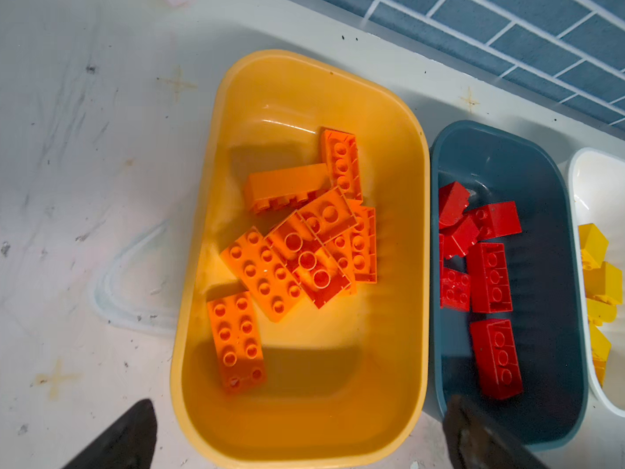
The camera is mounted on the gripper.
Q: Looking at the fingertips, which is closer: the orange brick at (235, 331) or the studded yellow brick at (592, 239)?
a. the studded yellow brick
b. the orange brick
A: b. the orange brick
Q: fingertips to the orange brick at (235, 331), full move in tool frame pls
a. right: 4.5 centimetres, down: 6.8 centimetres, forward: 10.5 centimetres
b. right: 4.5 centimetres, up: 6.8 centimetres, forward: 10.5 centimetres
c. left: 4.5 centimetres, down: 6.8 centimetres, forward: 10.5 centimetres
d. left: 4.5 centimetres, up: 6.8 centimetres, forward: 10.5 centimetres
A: c. left: 4.5 centimetres, down: 6.8 centimetres, forward: 10.5 centimetres
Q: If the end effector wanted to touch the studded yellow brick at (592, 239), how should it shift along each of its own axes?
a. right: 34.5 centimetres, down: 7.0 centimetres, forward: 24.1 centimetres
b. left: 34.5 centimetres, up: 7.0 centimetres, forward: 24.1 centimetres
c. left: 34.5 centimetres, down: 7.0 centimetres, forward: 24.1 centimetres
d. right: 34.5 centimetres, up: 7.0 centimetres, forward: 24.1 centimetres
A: a. right: 34.5 centimetres, down: 7.0 centimetres, forward: 24.1 centimetres
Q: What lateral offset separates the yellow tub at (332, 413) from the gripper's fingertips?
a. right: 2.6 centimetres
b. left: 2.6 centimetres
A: a. right: 2.6 centimetres
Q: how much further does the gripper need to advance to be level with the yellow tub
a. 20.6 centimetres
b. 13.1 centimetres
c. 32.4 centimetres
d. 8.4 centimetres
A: d. 8.4 centimetres
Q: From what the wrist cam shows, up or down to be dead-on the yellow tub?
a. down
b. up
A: a. down
